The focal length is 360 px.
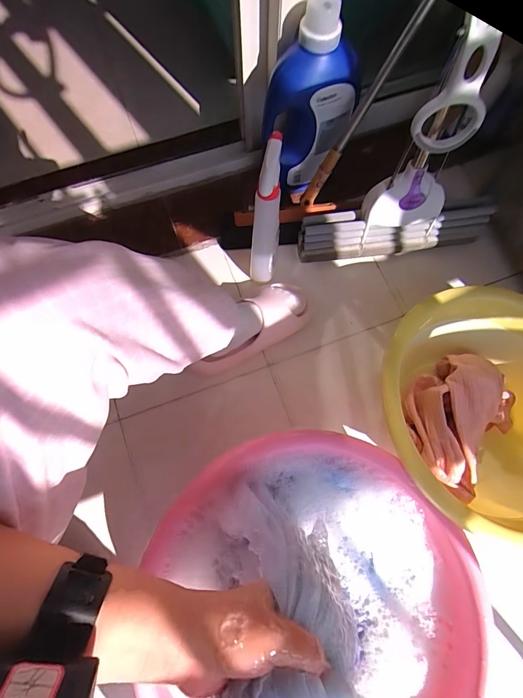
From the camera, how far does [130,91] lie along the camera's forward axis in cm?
86.9

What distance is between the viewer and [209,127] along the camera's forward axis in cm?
81.9

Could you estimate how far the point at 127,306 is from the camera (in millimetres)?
303

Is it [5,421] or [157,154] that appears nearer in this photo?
[5,421]

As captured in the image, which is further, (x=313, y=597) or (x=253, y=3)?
(x=253, y=3)

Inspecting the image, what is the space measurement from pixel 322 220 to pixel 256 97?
0.268m

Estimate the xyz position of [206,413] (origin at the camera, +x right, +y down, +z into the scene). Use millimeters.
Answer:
(-107, 126, 693)

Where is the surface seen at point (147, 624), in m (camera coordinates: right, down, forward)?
(-0.077, 0.185, 0.239)

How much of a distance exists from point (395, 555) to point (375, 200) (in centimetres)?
58.4

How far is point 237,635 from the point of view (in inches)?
9.46

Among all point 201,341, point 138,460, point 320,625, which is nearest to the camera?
point 320,625

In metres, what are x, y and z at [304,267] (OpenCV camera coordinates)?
(0.091, -0.172, 0.749)

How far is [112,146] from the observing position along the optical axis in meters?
0.808

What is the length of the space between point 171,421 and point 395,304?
512 millimetres

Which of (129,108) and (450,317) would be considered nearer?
(450,317)

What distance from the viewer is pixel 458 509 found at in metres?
0.465

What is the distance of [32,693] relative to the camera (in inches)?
7.59

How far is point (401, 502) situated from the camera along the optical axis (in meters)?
0.511

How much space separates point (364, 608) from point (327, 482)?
17.2 centimetres

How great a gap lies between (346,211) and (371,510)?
1.726 feet

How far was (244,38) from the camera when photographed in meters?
0.685

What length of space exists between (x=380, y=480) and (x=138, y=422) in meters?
0.439

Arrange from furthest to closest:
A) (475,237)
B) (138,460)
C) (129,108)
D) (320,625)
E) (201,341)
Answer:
(129,108)
(475,237)
(138,460)
(201,341)
(320,625)
